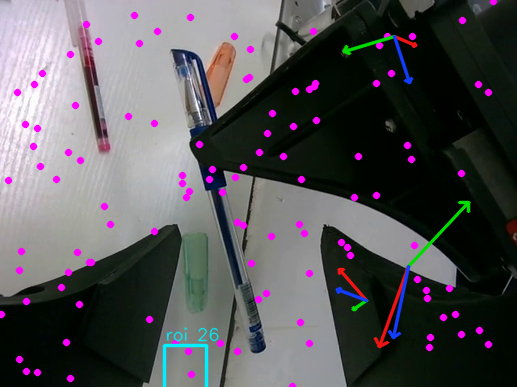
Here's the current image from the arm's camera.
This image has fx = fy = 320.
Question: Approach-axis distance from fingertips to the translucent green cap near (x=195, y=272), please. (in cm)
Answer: 7.1

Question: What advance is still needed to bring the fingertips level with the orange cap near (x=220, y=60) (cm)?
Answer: 27.4

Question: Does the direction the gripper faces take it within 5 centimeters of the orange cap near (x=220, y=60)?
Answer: no

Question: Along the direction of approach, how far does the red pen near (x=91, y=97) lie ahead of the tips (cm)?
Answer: 17.2

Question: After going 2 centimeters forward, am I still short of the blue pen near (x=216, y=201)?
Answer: no

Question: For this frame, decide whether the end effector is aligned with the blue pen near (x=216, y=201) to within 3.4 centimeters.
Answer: yes

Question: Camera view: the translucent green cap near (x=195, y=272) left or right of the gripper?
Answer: left

